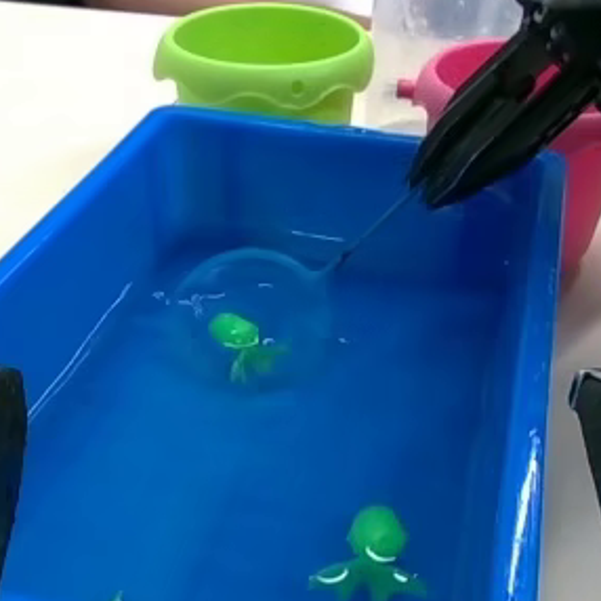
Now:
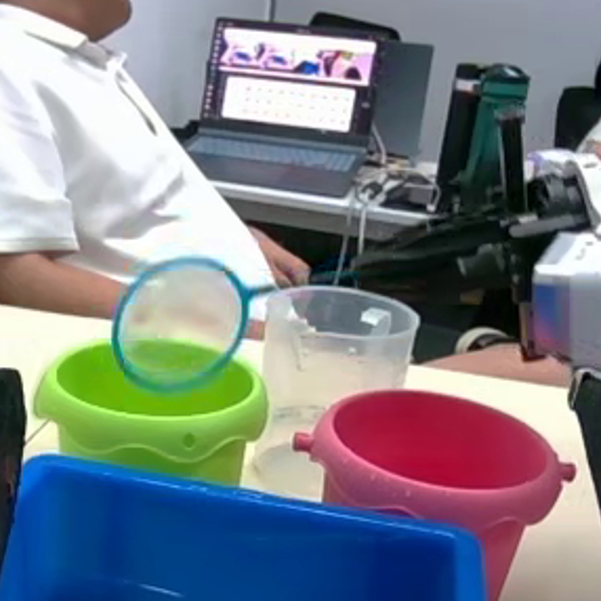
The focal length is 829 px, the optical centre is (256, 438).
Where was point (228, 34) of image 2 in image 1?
out of view
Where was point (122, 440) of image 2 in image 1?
[235, 90]
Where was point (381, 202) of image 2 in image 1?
out of view
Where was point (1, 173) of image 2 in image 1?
out of view
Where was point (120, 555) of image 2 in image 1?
[237, 197]
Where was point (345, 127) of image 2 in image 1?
out of view
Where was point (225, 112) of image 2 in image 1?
out of view
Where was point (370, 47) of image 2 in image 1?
out of view
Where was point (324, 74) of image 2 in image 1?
out of view
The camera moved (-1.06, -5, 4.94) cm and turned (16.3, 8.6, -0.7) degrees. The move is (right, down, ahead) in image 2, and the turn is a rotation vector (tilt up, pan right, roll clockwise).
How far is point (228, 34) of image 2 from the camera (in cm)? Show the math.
Same point in image 1: out of view, so can't triangulate
Estimated depth ≈ 143.5 cm
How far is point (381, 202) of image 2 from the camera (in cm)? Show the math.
Same point in image 1: out of view, so can't triangulate
Estimated depth ≈ 121.6 cm
